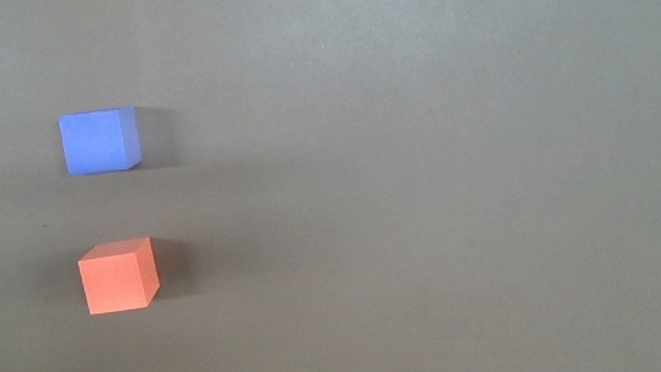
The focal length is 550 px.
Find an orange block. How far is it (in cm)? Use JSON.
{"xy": [118, 272], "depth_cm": 56.7}
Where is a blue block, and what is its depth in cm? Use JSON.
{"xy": [100, 137], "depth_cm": 53.6}
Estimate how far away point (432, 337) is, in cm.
64.0
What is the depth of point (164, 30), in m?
0.575
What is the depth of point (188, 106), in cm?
59.1
